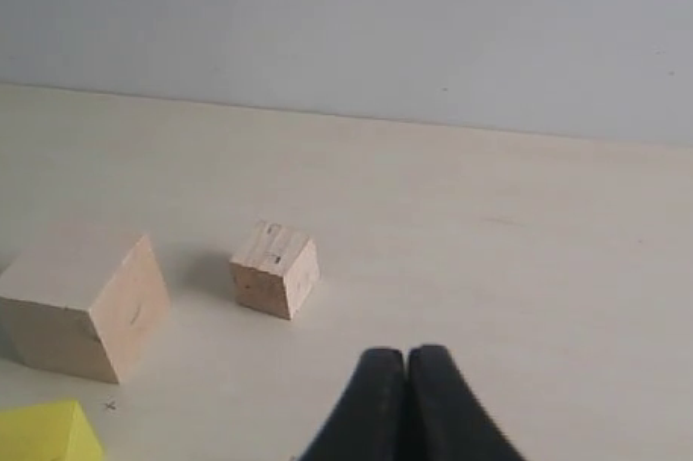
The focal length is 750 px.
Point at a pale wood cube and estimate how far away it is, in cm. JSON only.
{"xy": [84, 296], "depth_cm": 50.1}
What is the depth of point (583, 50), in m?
0.692
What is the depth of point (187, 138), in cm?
77.7
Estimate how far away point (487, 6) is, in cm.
68.3
